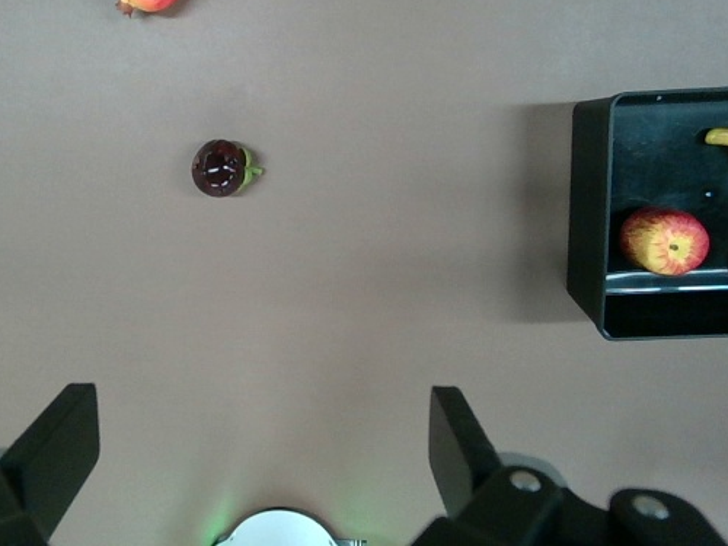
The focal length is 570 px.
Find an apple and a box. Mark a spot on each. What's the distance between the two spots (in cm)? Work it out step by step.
Apple: pixel (664, 240), depth ≈ 56.9 cm
Box: pixel (641, 153), depth ≈ 61.7 cm
Offset in the image plane ≈ 9.3 cm
Depth offset = 61.7 - 56.9 = 4.8 cm
Straight-line distance = sqrt(offset in the image plane^2 + depth offset^2) = sqrt(9.3^2 + 4.8^2) = 10.5 cm
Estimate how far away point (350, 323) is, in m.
0.670
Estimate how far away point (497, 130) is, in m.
0.622
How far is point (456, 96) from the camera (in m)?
0.617
